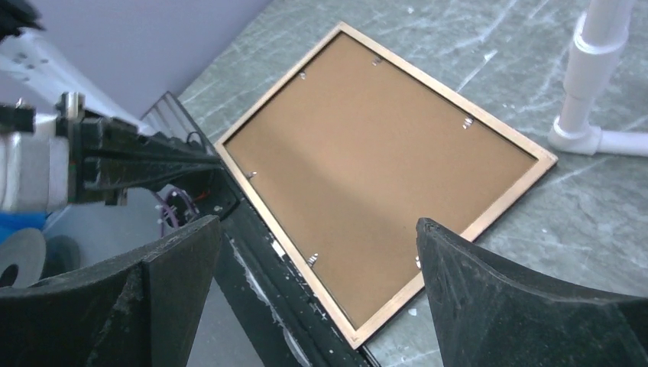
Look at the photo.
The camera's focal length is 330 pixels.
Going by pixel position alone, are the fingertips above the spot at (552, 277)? Yes.
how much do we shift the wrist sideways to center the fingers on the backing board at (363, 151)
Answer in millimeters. 56 mm right, roughly.
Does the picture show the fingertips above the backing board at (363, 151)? No.
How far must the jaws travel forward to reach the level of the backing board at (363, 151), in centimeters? About 28.9 cm along the axis.
